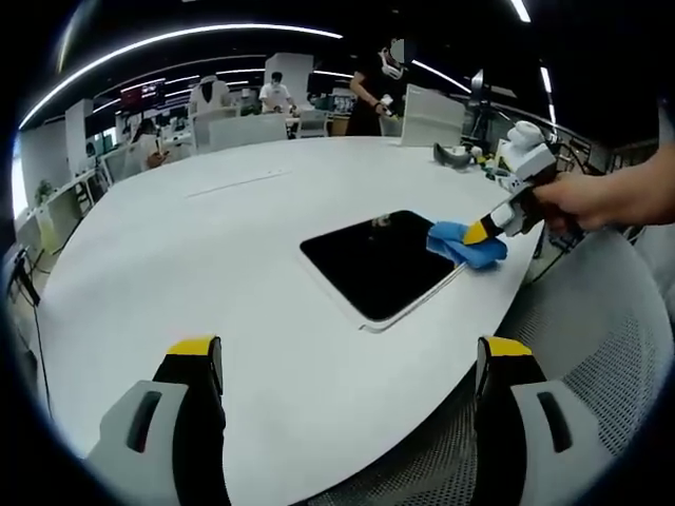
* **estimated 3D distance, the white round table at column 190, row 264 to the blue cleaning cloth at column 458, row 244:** 41 centimetres
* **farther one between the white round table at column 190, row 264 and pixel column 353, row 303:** The white round table at column 190, row 264
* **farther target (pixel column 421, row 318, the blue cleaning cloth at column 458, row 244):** The blue cleaning cloth at column 458, row 244
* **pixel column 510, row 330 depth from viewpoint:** 21 centimetres
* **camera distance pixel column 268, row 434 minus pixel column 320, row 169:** -53 centimetres
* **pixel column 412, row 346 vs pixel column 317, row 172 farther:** Pixel column 317, row 172
